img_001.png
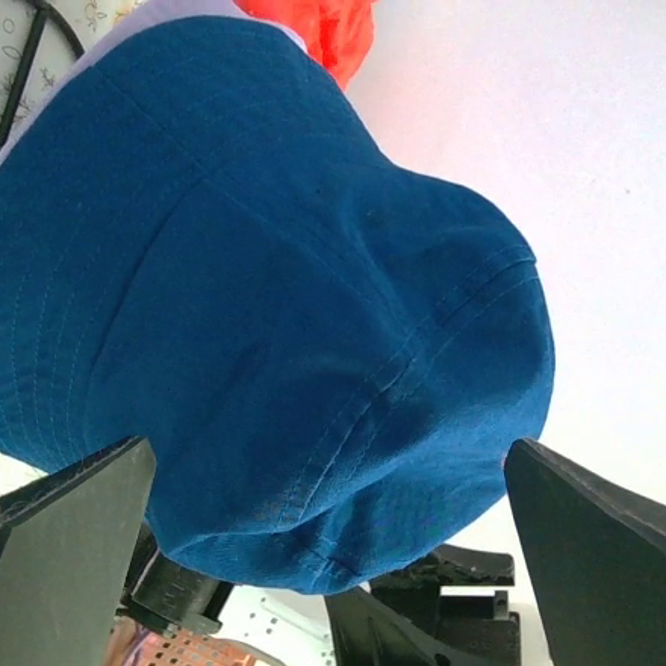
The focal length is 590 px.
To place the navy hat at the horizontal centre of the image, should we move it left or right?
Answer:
right
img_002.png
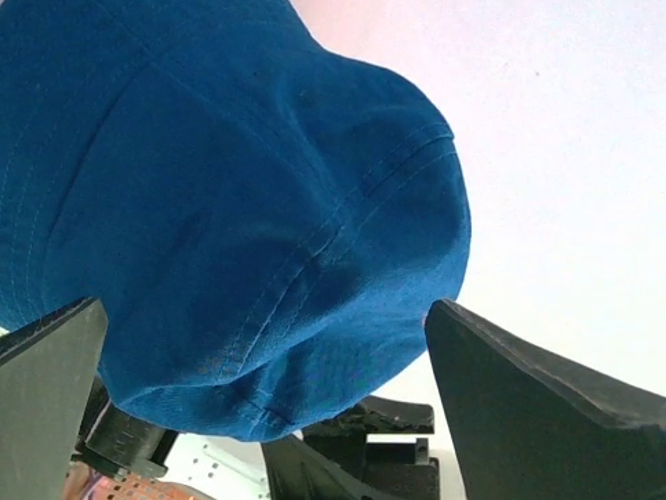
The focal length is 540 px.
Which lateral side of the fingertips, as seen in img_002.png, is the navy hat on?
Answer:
left
